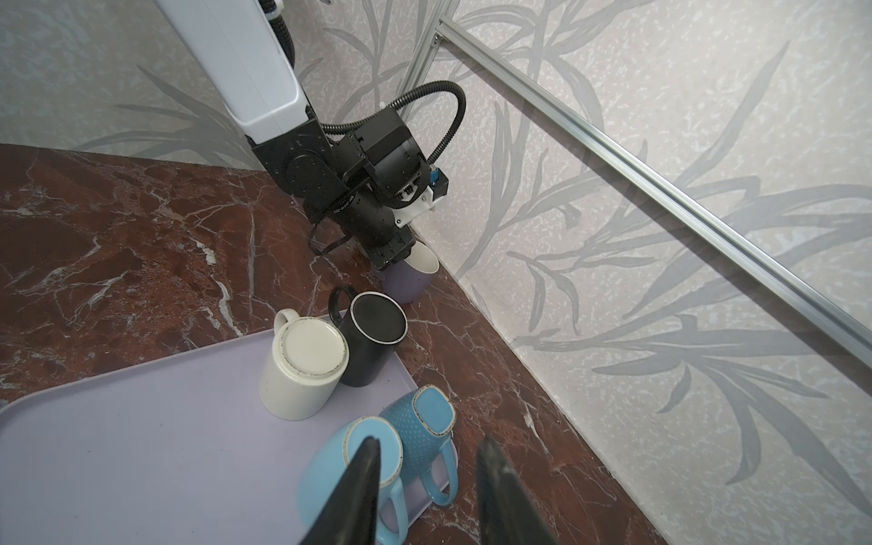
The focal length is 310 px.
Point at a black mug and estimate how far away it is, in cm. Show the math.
Pixel: (374, 326)
Edge pixels: (363, 292), (377, 375)
Size in pixels = √((377 − 363)² + (375 − 292)²) = 84 px
True size ≈ 10.5 cm
Distance = focal length × true size ÷ size in pixels = 310 × 10.5 ÷ 84 = 38.8 cm
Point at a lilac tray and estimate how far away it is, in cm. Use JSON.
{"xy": [150, 453], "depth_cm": 27.5}
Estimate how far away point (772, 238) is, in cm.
43.8
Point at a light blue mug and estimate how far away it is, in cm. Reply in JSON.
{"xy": [325, 470], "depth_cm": 26.8}
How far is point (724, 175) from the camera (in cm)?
46.1
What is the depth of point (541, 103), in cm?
57.8
